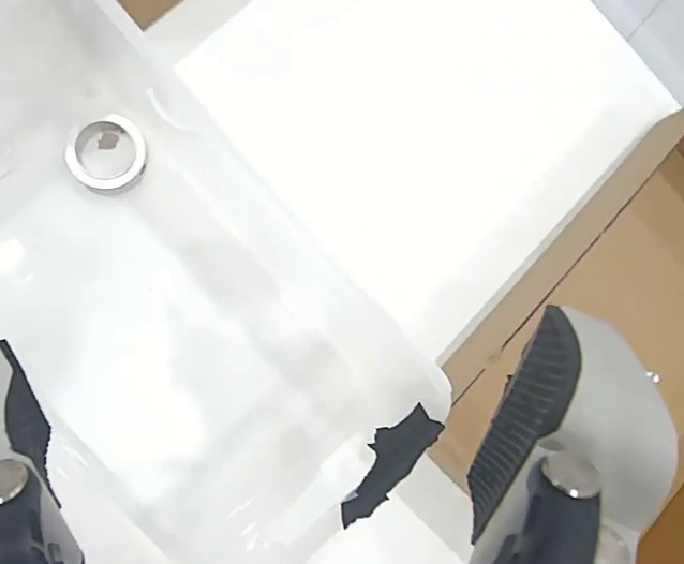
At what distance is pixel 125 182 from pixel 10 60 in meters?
0.093

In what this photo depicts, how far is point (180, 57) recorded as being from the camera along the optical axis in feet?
1.127

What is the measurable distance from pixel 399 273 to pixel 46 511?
304 millimetres

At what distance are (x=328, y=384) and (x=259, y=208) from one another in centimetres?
12.4

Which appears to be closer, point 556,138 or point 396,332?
point 396,332

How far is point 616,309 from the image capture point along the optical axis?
1.335 feet

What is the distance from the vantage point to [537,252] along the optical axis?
1.289 ft

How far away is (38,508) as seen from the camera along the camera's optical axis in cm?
7.3

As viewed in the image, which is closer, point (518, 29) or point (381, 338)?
point (381, 338)

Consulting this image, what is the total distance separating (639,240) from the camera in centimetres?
41.8

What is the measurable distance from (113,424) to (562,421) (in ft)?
0.964

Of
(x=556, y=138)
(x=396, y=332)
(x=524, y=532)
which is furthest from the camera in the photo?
(x=556, y=138)

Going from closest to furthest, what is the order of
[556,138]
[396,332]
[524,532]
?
[524,532], [396,332], [556,138]

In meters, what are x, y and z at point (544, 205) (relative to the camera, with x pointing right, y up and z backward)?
(0.148, 0.053, -0.400)

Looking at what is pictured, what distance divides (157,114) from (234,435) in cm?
21.2

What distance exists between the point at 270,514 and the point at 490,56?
1.200 ft

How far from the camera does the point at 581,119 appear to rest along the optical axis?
16.35 inches

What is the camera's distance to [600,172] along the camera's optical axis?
1.352ft

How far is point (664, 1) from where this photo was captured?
4.000 ft

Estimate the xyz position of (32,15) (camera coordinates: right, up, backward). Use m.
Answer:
(-0.167, 0.142, -0.259)

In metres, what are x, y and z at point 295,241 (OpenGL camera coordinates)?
(-0.029, 0.019, -0.298)

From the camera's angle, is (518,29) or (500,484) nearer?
(500,484)

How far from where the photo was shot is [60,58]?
30.3 cm
